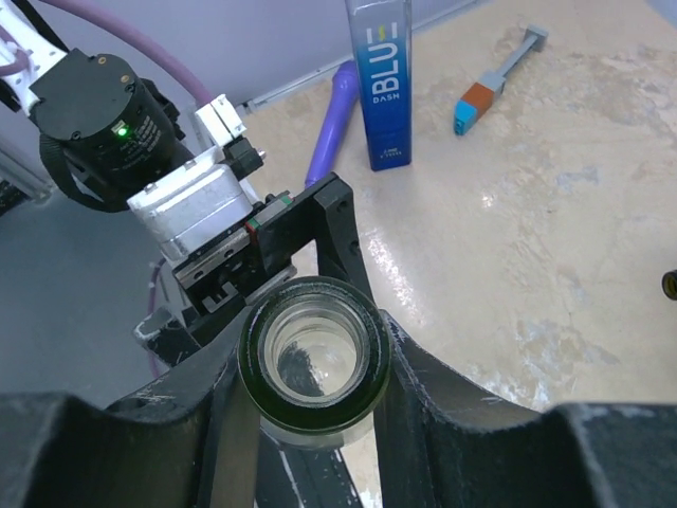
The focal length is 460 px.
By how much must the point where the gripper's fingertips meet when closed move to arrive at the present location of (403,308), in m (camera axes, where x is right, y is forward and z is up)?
(0.091, 0.451, -0.042)

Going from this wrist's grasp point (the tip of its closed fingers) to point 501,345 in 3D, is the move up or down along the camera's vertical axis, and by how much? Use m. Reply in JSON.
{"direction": "down", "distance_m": 0.083}

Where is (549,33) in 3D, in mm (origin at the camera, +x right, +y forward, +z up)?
(332, 734, 347)

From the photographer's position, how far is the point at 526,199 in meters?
0.63

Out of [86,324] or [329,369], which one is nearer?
[329,369]

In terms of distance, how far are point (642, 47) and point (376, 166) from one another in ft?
1.44

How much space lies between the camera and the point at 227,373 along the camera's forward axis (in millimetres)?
90

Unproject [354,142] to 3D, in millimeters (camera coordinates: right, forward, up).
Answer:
(25, 707, 171)

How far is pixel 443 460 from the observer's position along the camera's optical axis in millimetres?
70

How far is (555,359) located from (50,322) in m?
0.69

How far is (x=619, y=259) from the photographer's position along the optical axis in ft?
1.91

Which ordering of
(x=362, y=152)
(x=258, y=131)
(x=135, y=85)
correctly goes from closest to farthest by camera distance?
(x=135, y=85)
(x=362, y=152)
(x=258, y=131)

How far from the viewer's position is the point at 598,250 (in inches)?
23.26

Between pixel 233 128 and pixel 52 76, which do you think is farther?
pixel 52 76

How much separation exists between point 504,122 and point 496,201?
132 mm

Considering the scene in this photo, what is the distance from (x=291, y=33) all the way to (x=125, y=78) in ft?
1.88

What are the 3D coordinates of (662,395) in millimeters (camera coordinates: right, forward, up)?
(361, 518, -157)

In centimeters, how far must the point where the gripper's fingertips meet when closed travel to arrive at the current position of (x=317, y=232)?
14.2

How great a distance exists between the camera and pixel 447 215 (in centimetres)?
64.0

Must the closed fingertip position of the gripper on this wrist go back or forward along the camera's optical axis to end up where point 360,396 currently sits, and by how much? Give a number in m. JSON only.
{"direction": "back", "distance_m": 0.048}

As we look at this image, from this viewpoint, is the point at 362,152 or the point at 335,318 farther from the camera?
the point at 362,152

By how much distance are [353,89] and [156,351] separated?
1.894 feet

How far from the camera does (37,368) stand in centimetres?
63.2

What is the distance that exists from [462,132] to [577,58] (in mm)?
217

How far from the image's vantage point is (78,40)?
0.61 metres

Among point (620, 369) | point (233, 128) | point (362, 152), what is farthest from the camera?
point (362, 152)

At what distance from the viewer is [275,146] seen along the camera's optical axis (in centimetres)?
72.8
